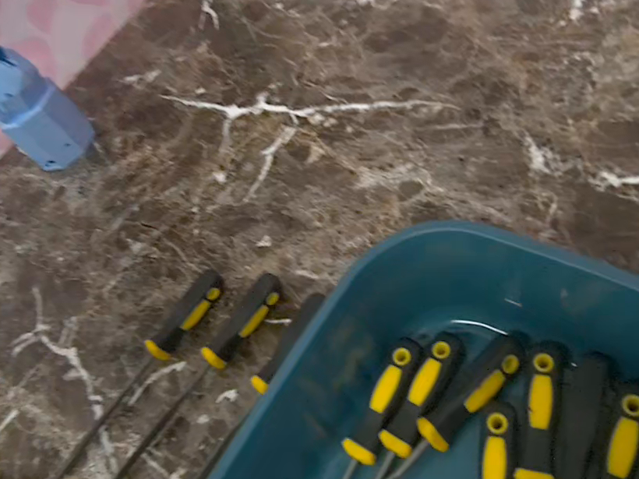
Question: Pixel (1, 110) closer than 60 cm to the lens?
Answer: Yes

